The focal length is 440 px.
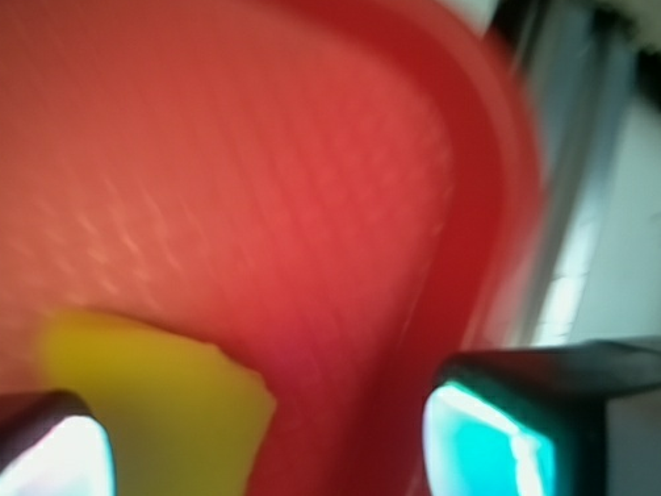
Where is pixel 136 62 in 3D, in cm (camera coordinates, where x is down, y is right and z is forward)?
(-5.2, -5.3, 11.5)

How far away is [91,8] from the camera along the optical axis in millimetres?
113

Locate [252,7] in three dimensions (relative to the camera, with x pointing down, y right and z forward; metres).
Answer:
(-0.071, -0.022, 0.125)

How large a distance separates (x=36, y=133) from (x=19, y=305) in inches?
1.80

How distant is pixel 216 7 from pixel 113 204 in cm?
6.5

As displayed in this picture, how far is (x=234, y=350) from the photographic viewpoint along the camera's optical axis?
112 mm

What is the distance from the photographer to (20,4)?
0.107 metres

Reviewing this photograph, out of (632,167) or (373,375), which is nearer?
(373,375)

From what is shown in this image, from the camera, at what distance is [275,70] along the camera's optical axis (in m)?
0.125

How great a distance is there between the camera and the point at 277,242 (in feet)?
0.391

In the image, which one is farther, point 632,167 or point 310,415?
point 632,167

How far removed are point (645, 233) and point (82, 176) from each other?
7.07 inches

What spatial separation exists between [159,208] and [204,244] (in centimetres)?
1.5

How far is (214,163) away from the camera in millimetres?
117

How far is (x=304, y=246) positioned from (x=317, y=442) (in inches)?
2.09

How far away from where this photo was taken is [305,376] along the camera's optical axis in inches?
4.57

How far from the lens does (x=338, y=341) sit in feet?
0.392

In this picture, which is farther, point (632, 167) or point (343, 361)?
point (632, 167)

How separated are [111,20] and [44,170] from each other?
4.7 centimetres

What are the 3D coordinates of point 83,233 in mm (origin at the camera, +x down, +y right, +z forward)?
(-4, -64, 106)

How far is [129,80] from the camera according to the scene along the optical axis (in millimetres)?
114
